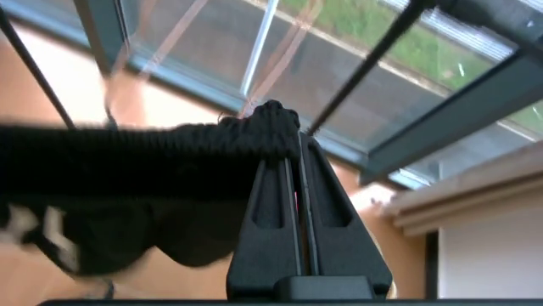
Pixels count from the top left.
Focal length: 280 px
- Estimate the real-world distance between the point at column 231, row 32 and the point at column 17, row 14. (in metres) A rough figure will do. Answer in a sentence.
- The point at column 231, row 32 and the point at column 17, row 14 sit about 1.1 m from each other.
- Depth-wise, how much farther is the point at column 456, row 236 than the point at column 231, row 32 (metres)? A rough figure will do. Answer in a sentence.
- With the point at column 231, row 32 set to zero depth, the point at column 456, row 236 sits at 0.2 m.
- ok so the point at column 364, row 184 and the point at column 111, row 16, which one is further away from the camera in this shot
Answer in a sentence.
- Of the point at column 364, row 184 and the point at column 111, row 16, the one farther from the camera is the point at column 364, row 184.
